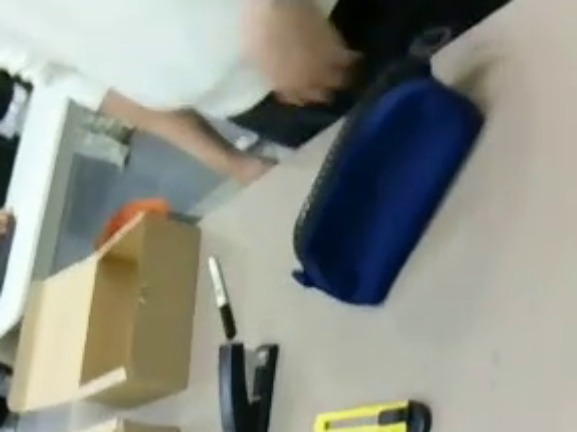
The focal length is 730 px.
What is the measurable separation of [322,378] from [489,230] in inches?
8.99

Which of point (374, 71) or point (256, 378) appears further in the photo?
point (374, 71)

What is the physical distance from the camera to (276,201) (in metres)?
0.88

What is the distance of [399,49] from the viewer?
847 mm

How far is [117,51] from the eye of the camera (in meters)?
0.83

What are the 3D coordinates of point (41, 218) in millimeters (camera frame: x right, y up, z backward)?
(-779, 7, -2233)

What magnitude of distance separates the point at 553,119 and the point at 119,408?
2.528ft

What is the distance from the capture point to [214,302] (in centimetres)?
93.0

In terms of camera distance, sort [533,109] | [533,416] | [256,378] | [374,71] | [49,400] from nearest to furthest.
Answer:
[533,416]
[533,109]
[256,378]
[374,71]
[49,400]

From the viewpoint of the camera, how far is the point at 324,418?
66.5cm

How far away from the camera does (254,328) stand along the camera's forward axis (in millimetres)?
827

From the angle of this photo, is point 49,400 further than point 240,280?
Yes

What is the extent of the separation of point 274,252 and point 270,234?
0.094 ft

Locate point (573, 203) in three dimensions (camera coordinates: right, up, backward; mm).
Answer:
(208, 14, -509)

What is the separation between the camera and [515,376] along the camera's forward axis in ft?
1.65

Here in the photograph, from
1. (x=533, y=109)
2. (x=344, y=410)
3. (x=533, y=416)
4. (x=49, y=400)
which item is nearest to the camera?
(x=533, y=416)

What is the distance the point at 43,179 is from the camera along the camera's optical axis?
2.36 meters

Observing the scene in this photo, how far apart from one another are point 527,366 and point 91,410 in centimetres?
90.5

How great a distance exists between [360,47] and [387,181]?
28.1cm

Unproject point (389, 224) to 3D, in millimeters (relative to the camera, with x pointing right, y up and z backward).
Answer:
(87, -6, -629)

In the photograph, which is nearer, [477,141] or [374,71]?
[477,141]

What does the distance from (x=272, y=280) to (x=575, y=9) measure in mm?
448

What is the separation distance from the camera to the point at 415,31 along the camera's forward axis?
840 mm
